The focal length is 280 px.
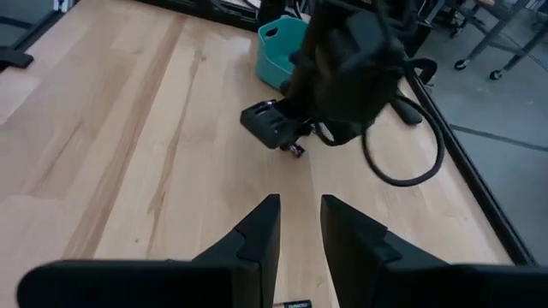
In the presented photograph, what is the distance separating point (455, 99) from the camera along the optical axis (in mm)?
2670

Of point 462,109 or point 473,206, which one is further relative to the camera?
point 462,109

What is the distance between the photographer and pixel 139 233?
27.8 cm

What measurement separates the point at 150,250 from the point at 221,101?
249 mm

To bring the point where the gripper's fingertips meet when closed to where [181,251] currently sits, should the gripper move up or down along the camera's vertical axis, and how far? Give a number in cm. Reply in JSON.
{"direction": "down", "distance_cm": 7.8}

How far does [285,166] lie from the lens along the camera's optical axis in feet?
1.284

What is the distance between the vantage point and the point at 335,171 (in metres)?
0.413

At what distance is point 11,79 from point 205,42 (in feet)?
0.980

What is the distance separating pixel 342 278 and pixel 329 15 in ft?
0.722

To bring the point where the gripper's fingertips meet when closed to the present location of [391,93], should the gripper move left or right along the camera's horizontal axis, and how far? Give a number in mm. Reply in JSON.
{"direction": "right", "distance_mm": 85}

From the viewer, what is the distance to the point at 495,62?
3.645 m

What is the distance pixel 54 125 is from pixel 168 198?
168 mm

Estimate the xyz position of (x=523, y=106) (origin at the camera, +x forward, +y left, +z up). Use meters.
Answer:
(3.038, -2.748, 0.543)

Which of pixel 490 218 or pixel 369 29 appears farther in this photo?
pixel 490 218

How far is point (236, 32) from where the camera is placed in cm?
59.1

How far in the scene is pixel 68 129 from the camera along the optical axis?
0.329 metres

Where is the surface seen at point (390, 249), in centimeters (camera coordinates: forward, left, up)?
(6.4, -2.7, -2.2)

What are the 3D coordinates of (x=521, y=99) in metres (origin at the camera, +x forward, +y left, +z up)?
(3.141, -2.812, 0.640)

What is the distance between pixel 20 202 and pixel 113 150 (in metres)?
0.098

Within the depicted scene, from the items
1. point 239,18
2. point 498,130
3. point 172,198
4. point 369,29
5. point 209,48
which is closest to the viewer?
point 369,29

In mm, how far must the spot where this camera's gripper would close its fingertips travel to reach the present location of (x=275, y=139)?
196

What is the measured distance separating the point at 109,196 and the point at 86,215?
0.028 metres

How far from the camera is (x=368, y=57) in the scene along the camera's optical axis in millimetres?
207

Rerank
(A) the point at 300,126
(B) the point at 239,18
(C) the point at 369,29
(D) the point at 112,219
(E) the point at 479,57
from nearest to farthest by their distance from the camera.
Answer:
(C) the point at 369,29, (D) the point at 112,219, (A) the point at 300,126, (B) the point at 239,18, (E) the point at 479,57

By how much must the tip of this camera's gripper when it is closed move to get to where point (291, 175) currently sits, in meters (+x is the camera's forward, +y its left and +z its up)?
(0.275, -0.012, -0.010)

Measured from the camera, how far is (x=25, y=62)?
1.208 ft
